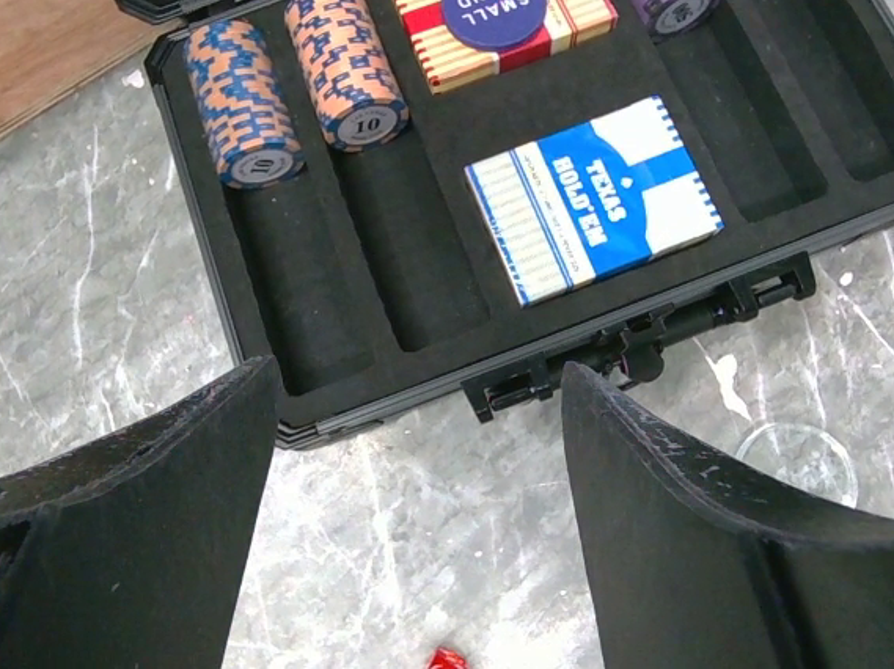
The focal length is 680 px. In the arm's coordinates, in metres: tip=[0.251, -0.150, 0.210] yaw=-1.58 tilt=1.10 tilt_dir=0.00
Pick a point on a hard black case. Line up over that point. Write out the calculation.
Hard black case: pixel (362, 291)
Where the gripper would land: (442, 415)
Error right in the picture ≈ -0.032 m
Error up in the picture ≈ 0.049 m
Picture right, in the arm's axes = (cos(yaw), sin(yaw)) = (cos(-1.58), sin(-1.58)) = (-0.009, -1.000)
Picture up, in the arm's axes = (-sin(yaw), cos(yaw)) = (1.000, -0.009)
Move = error right × picture right + error up × picture up = -0.032 × (-0.009, -1.000) + 0.049 × (1.000, -0.009) = (0.049, 0.032) m
Goal = tip + move = (0.251, -0.150) + (0.049, 0.032) = (0.300, -0.118) m
Distance to move = √(0.049² + 0.032²) = 0.059 m
Lined up before moving (within 0.02 m)? 0.059 ≥ 0.02, so no
